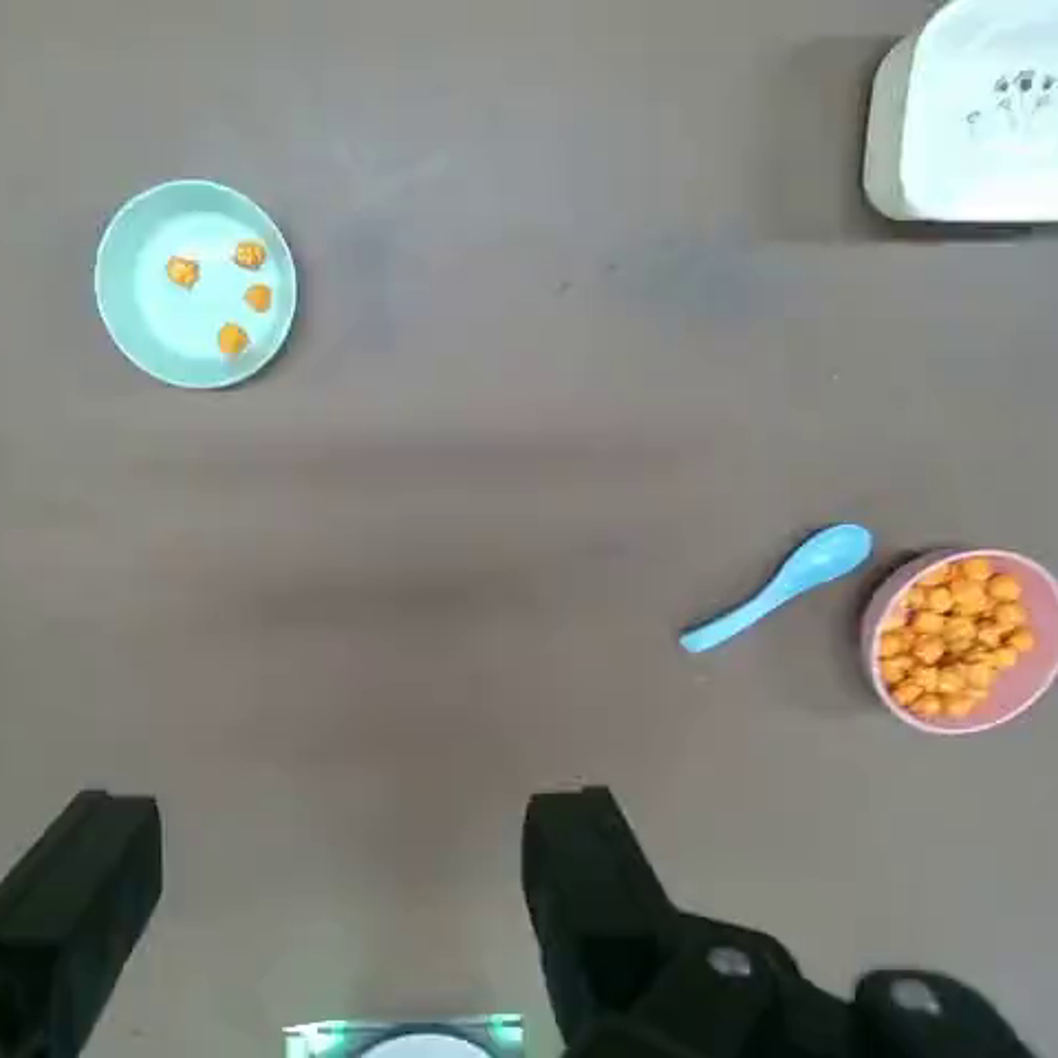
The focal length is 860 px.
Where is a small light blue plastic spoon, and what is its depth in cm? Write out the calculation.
Pixel: (774, 589)
Edges: (679, 637), (870, 531)
Span in pixels = √((870 − 679)² + (637 − 531)²) = 218 px
Actual span ≈ 15.2 cm
Depth = focal length × actual span ÷ span in pixels = 860 × 15.2 ÷ 218 = 60.0 cm
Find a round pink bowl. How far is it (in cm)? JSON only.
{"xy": [964, 640], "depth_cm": 60.2}
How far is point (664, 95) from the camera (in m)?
0.533
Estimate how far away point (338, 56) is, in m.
0.519
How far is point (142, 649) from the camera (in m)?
0.615
